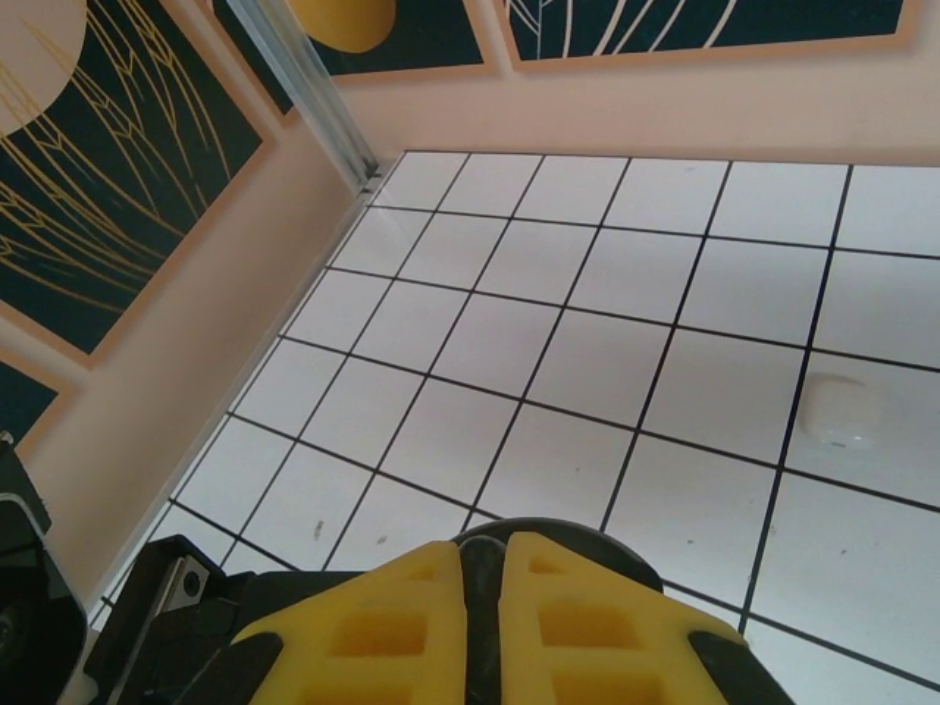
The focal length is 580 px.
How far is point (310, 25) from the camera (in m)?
0.646
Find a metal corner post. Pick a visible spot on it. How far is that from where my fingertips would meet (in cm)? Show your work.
Where the fingertips would meet: at (482, 572), depth ≈ 9.3 cm
Metal corner post: at (316, 74), depth ≈ 69.4 cm
Ahead = object depth − fingertip depth = 69.4 − 9.3 = 60.1 cm
Right of the fingertips ≈ -18.7 cm
Down from the fingertips ≈ -37.7 cm
Straight-line distance = √(ahead² + right² + down²) = √(60.1² + (-18.7)² + (-37.7)²) = 73.4 cm
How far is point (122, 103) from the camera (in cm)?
54.3
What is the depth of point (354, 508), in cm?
49.3
